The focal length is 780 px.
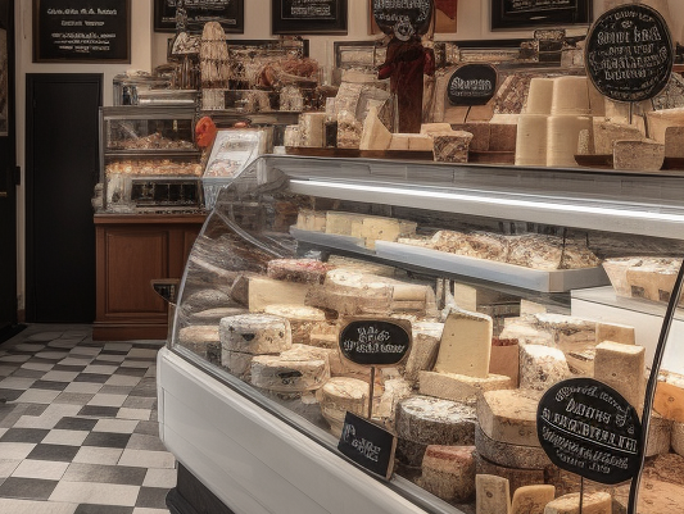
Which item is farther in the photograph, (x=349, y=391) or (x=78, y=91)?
(x=78, y=91)

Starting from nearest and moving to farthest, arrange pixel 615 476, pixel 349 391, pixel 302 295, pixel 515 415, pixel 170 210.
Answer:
1. pixel 615 476
2. pixel 515 415
3. pixel 349 391
4. pixel 302 295
5. pixel 170 210

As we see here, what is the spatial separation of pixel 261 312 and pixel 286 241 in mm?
349

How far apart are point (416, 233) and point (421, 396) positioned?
0.69m

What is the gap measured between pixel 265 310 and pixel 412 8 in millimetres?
1102

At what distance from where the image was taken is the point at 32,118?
661 cm

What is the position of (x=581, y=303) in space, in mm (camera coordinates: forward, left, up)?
(2005, -550, -96)

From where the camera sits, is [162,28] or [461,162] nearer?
[461,162]

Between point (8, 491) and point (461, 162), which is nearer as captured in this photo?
point (461, 162)

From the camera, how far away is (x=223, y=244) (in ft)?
9.18

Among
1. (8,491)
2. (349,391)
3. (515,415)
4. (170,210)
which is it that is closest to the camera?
(515,415)

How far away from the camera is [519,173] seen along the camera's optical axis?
1.90 metres

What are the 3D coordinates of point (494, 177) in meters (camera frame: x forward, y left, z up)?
(1.97, -0.36, 0.20)

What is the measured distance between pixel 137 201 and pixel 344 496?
15.8 ft

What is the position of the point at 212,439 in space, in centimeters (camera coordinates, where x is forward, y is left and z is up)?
(237, 39, -53)

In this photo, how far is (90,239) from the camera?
688 centimetres

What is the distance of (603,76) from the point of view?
1.88 meters

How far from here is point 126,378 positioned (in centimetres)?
533

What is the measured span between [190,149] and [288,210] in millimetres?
3625

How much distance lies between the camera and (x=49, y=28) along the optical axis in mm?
6501

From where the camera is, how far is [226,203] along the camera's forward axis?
2.81 metres

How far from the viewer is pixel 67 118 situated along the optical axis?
669 centimetres

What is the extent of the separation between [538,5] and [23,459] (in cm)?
551
